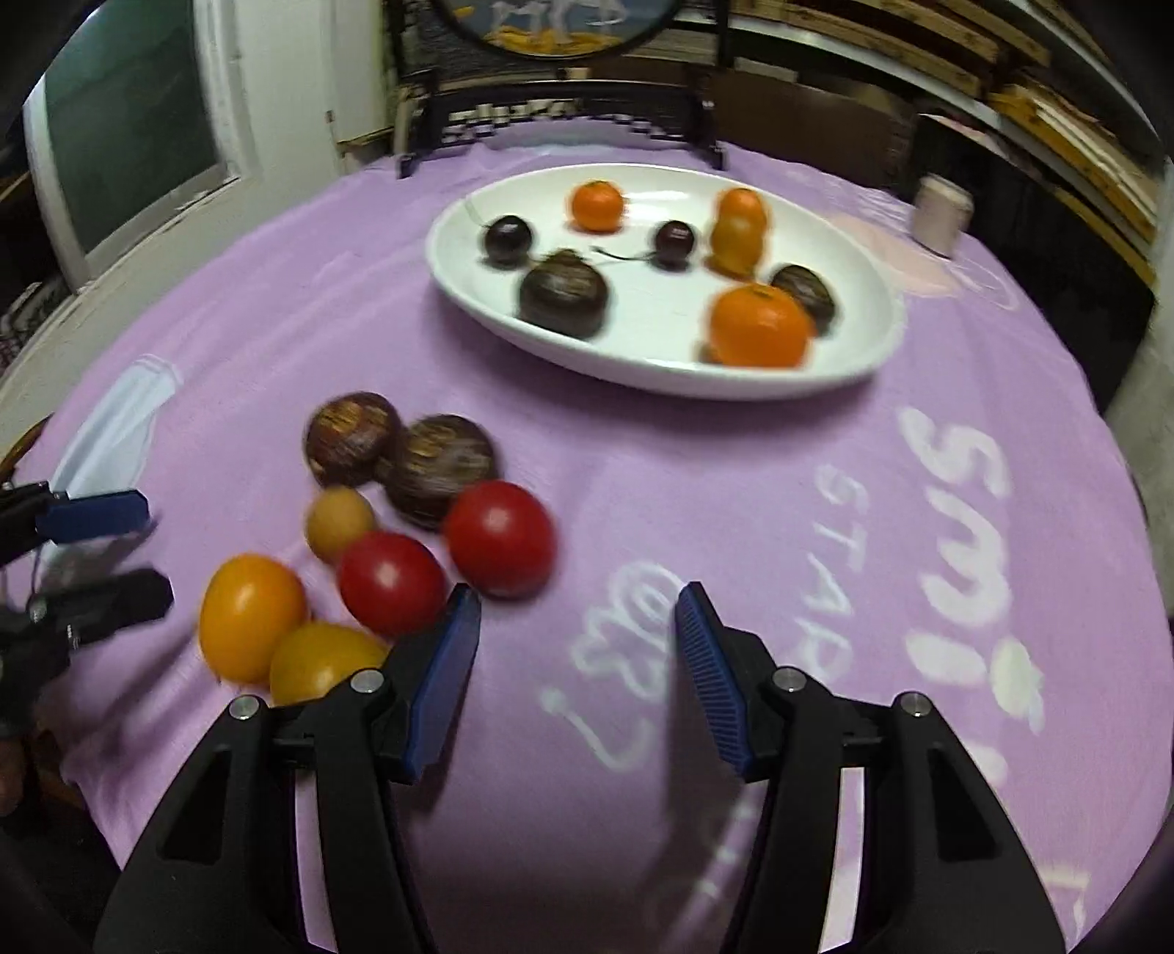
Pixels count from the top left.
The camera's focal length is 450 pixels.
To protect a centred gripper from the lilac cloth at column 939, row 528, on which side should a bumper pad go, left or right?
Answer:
Right.
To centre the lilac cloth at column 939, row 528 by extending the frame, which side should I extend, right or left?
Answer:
Right.
